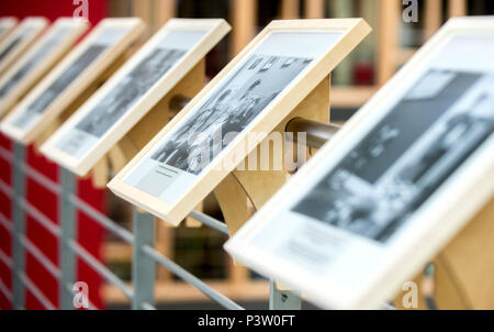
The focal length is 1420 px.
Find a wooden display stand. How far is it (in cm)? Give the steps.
Position in the image: (267, 179)
Opposite edges: (225, 221), (329, 76)
Span in the image = √((329 - 225)² + (221 - 76)²) = 178 px
True span ≈ 25.0 cm
Depth = focal length × true span / span in the image = 1420 × 25.0 / 178 = 199.4 cm
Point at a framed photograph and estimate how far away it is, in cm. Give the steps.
Position in the image: (234, 113)
Opposite edges: (135, 203), (359, 19)
Span in the image = √((359 - 135)² + (203 - 19)²) = 290 px
True span ≈ 41.0 cm
Depth = focal length × true span / span in the image = 1420 × 41.0 / 290 = 200.8 cm
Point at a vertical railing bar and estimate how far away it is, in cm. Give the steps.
Position in the image: (18, 224)
Opposite edges: (18, 143), (18, 308)
Span in the image = 308 - 143 = 165 px
True span ≈ 50.6 cm
Depth = focal length × true span / span in the image = 1420 × 50.6 / 165 = 435.5 cm
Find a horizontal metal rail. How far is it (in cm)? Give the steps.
Position in the image: (191, 279)
Opposite edges: (143, 246), (242, 309)
Span in the image = √((242 - 143)² + (309 - 246)²) = 117 px
True span ≈ 21.4 cm
Depth = focal length × true span / span in the image = 1420 × 21.4 / 117 = 259.7 cm
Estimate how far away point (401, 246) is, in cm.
148.6
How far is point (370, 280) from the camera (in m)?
1.476
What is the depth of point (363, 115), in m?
1.707
